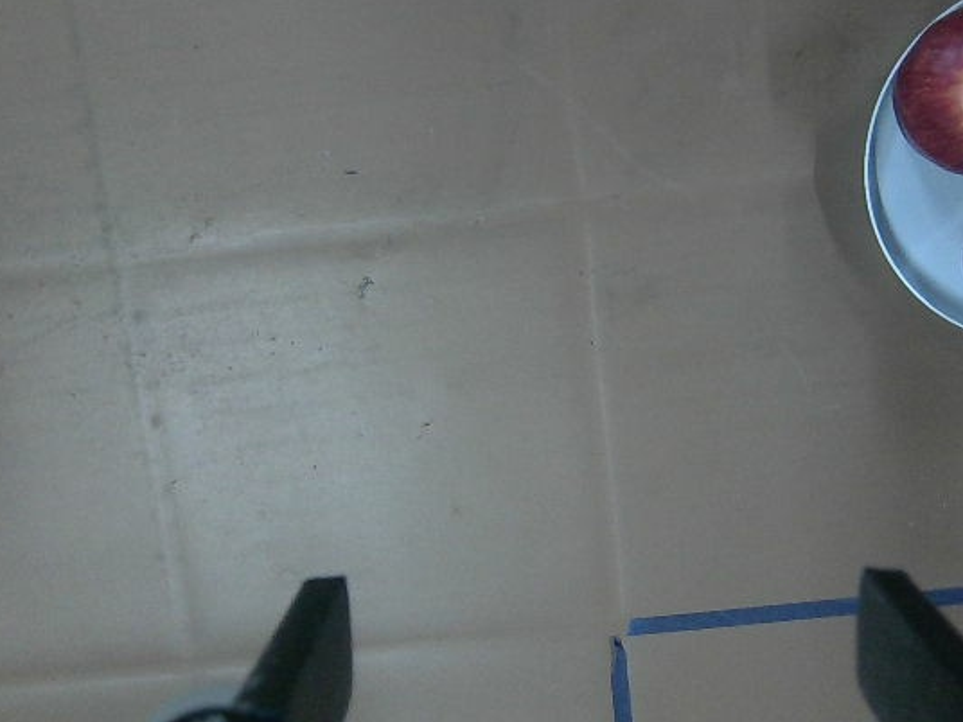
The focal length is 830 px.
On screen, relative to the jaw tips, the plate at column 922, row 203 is higher.
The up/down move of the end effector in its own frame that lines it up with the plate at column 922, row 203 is 7.7 centimeters up.
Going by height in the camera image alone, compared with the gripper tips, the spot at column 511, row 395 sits higher.
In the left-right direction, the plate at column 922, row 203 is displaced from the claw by 18.6 centimeters right.
